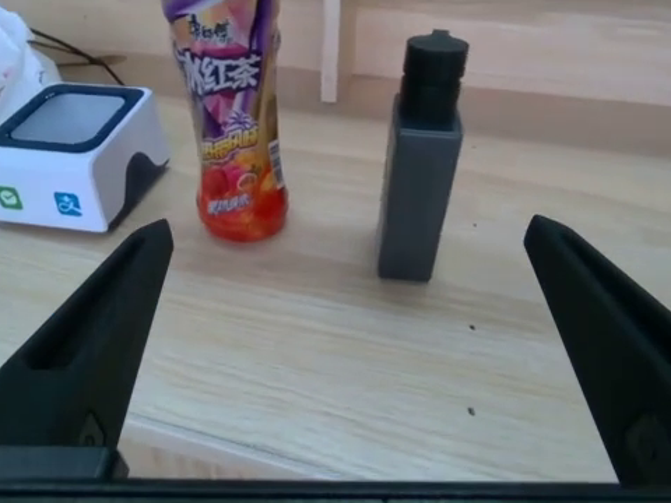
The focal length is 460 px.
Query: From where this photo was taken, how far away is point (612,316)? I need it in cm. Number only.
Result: 8.8
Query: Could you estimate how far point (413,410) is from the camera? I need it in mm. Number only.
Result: 230
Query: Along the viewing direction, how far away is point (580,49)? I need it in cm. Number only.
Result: 52.0
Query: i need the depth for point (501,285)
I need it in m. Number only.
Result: 0.296
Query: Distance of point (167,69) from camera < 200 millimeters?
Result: No.
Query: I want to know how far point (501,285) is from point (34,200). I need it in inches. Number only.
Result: 12.7
